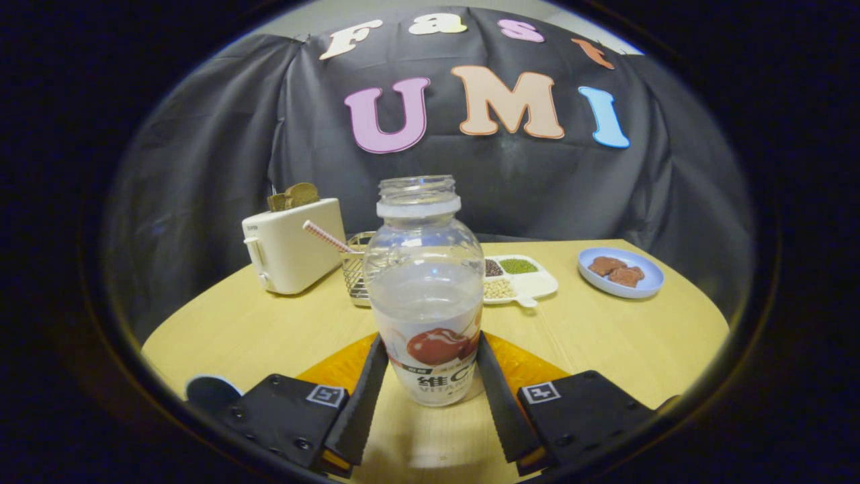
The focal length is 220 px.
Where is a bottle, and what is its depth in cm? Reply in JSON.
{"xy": [422, 253], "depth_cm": 9.5}
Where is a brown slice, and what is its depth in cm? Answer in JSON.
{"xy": [605, 264], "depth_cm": 34.2}
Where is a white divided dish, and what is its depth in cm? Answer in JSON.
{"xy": [533, 284], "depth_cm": 32.3}
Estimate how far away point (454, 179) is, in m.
0.638
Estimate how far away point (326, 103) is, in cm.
57.4
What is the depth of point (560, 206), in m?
0.605
